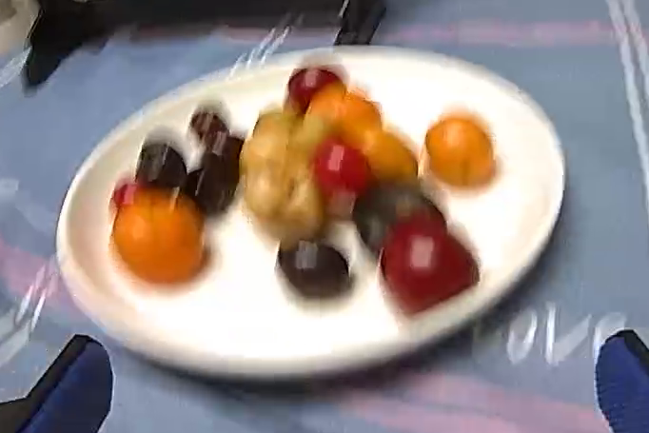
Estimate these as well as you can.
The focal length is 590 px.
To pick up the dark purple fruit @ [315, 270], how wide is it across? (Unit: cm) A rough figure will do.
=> Somewhere near 3 centimeters.
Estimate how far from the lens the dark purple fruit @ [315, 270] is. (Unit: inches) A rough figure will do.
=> I'd say 9 inches.
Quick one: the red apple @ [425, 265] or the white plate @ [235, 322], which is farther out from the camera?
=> The white plate, by depth.
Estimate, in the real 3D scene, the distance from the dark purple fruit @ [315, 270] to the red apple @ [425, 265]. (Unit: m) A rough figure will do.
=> They're about 0.05 meters apart.
